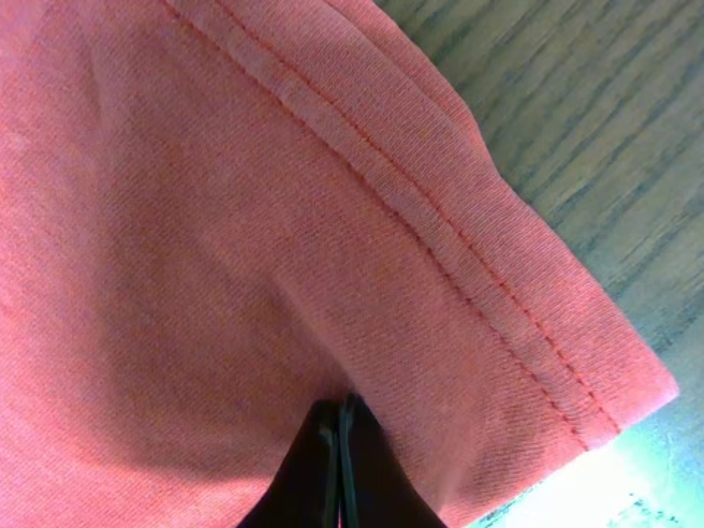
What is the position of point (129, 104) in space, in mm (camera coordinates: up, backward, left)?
(30, -89, 42)

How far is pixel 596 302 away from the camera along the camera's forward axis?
0.294ft

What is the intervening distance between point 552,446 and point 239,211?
0.075 meters

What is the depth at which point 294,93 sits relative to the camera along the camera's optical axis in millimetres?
87

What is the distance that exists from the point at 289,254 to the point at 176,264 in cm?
2.3

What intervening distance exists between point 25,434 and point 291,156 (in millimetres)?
84

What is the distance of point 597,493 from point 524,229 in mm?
58

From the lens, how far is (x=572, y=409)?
3.60 inches

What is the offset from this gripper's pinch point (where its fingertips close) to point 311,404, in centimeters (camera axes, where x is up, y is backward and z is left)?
(0.6, -0.2, 0.5)

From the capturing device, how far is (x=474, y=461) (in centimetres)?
9.5

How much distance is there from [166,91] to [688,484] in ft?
0.424

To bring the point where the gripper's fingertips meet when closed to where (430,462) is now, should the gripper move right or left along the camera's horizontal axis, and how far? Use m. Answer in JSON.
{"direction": "right", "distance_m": 0.019}

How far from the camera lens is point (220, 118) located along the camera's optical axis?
0.291 ft

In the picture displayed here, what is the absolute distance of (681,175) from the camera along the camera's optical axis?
0.283 ft

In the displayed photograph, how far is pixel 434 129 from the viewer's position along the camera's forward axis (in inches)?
3.36

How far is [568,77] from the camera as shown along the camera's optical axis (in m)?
0.084

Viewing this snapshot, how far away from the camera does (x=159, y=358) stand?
9.7 cm

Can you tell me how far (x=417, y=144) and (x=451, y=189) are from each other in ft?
0.034

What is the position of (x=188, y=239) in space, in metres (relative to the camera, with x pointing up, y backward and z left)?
(0.005, -0.093, 0.032)

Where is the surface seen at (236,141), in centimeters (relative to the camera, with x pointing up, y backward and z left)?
(2.3, -8.9, 2.2)

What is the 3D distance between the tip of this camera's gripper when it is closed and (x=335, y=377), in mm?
12
